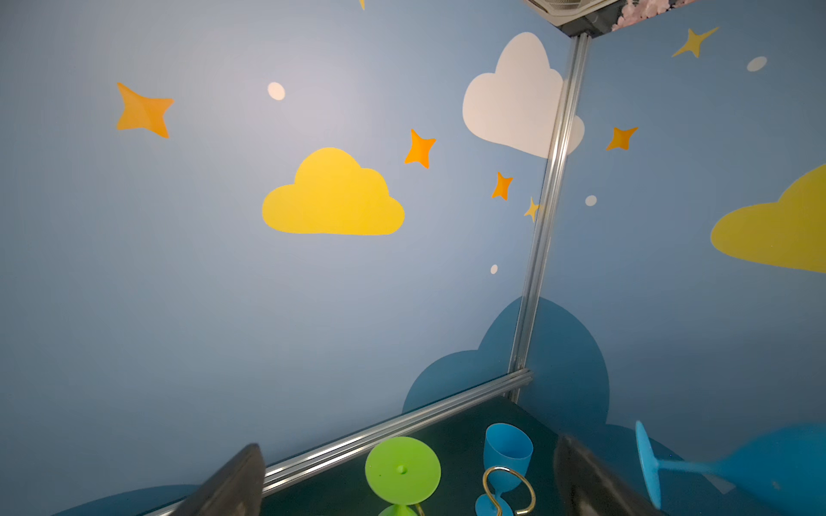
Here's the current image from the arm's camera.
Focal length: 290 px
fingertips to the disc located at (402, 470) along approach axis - 12.4cm.
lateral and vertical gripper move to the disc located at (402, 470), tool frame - 0.2cm left; 19.7cm down.
